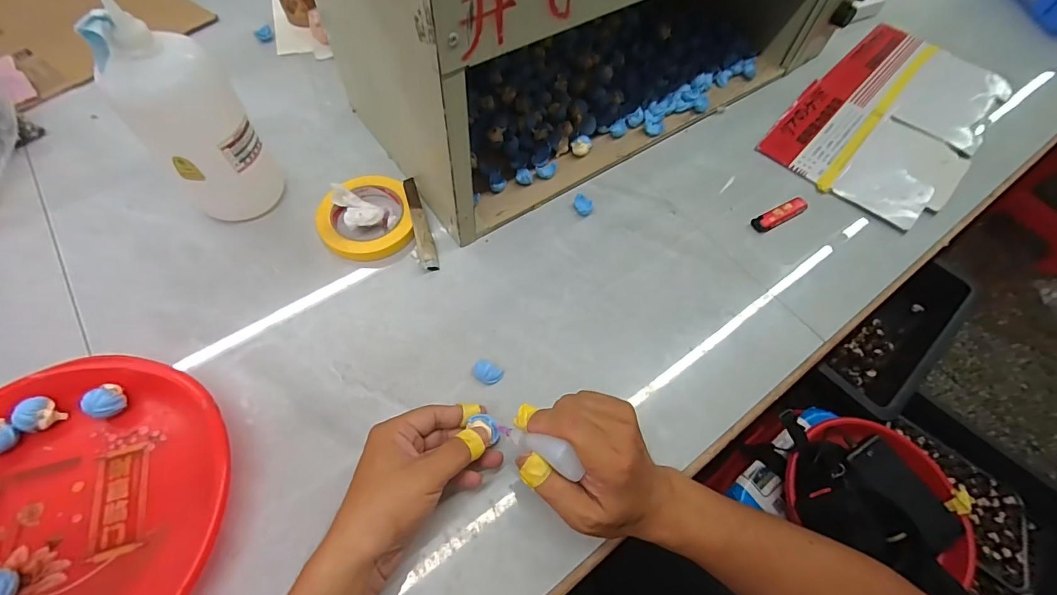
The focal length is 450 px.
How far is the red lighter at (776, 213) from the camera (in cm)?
54.1
